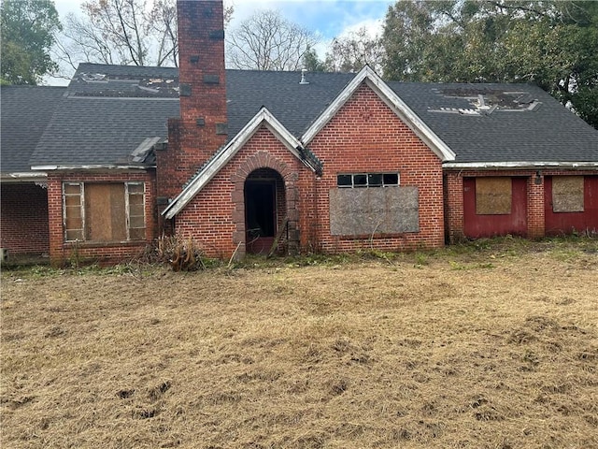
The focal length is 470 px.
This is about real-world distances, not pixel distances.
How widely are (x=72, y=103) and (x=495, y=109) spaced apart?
51.5 ft

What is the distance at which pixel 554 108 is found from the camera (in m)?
19.4

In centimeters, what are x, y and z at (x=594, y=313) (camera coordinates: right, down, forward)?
(414, 125, 654)

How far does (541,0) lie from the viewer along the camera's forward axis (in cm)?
2691

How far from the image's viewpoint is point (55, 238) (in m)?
12.8

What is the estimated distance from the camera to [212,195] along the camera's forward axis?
1228 centimetres

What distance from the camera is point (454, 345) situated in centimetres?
545

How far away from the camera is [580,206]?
16.5 m

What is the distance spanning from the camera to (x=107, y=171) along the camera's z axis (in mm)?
13094

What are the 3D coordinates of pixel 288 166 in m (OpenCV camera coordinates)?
(-0.29, -1.59, 12.70)

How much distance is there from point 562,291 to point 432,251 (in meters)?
5.41

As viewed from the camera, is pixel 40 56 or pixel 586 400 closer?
pixel 586 400

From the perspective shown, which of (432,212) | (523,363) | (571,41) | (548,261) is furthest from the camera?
(571,41)

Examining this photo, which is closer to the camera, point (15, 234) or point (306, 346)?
point (306, 346)

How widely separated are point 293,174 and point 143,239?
15.8 feet

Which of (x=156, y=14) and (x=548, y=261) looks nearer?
(x=548, y=261)

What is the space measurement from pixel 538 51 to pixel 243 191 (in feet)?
61.8

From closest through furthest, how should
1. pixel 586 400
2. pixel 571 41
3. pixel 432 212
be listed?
pixel 586 400 < pixel 432 212 < pixel 571 41

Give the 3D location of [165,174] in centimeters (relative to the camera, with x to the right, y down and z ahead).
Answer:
(-368, -138, 1292)

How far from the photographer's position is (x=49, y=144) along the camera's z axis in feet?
43.7

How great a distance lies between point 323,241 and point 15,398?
9368mm

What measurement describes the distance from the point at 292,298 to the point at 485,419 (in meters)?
4.56

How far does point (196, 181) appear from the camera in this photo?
11938 mm
